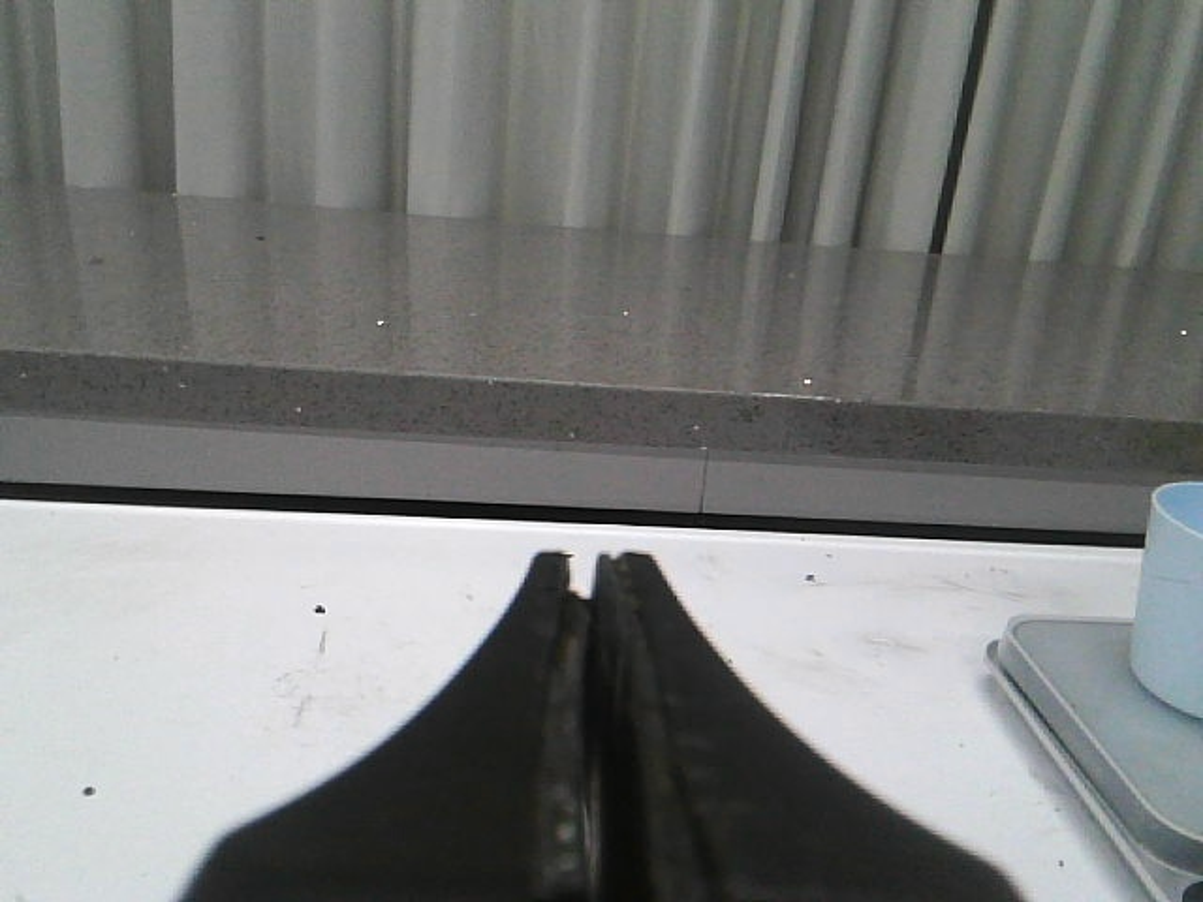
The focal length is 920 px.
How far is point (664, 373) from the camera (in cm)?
61.0
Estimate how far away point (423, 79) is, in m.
1.097
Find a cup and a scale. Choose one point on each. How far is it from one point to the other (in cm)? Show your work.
Cup: at (1168, 630), depth: about 38.8 cm
Scale: at (1124, 750), depth: about 37.0 cm
Gap across the image: about 5.2 cm
Depth gap = 38.8 - 37.0 = 1.8 cm
Straight-line distance = sqrt(gap across the image^2 + depth gap^2) = sqrt(5.2^2 + 1.8^2) = 5.5 cm
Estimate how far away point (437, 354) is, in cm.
60.5
